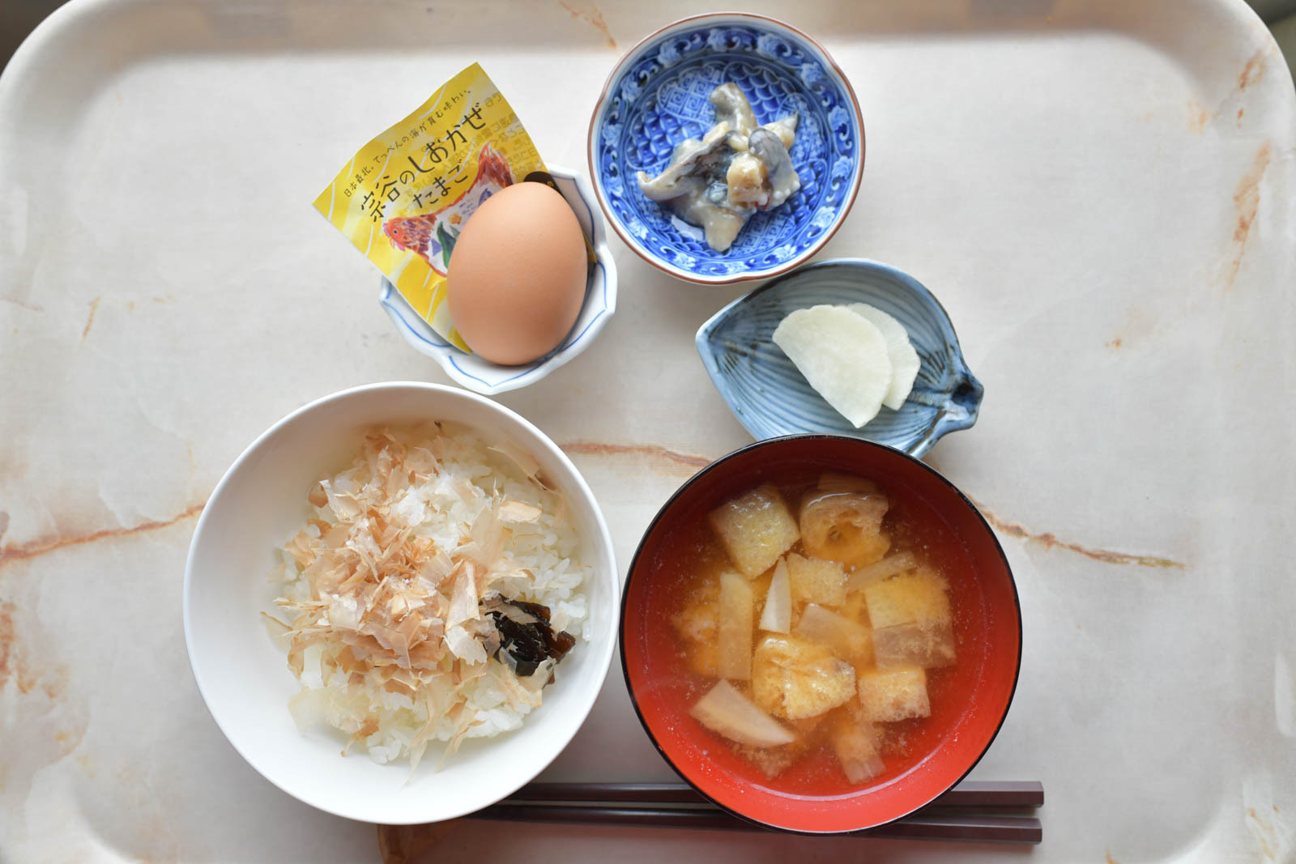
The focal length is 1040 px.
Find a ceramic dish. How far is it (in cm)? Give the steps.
Pixel: (262, 663)
Edge pixels: (258, 438), (483, 803)
Size in the image = sqrt((483 - 258)**2 + (803 - 438)**2) = 429 px
True size ~ 12.7 cm
Depth = focal length * true size / size in the image = 1040 * 12.7 / 429 = 30.8 cm
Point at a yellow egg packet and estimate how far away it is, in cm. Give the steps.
Pixel: (429, 188)
Edge pixels: (382, 271), (489, 79)
Size in the image = sqrt((489 - 382)**2 + (271 - 79)**2) = 220 px
True size ~ 7.0 cm
Depth = focal length * true size / size in the image = 1040 * 7.0 / 220 = 33.1 cm
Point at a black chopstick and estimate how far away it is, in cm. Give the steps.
Pixel: (731, 823)
Edge pixels: (471, 815), (1042, 831)
Size in the image = sqrt((1042 - 471)**2 + (831 - 815)**2) = 571 px
True size ~ 18.2 cm
Depth = focal length * true size / size in the image = 1040 * 18.2 / 571 = 33.1 cm
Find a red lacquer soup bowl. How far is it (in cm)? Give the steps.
Pixel: (948, 688)
Edge pixels: (621, 626), (1017, 653)
Size in the image = sqrt((1017 - 621)**2 + (653 - 626)**2) = 397 px
True size ~ 12.1 cm
Depth = focal length * true size / size in the image = 1040 * 12.1 / 397 = 31.7 cm
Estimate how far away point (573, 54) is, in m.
0.36
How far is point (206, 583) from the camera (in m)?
0.30
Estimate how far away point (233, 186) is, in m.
0.37
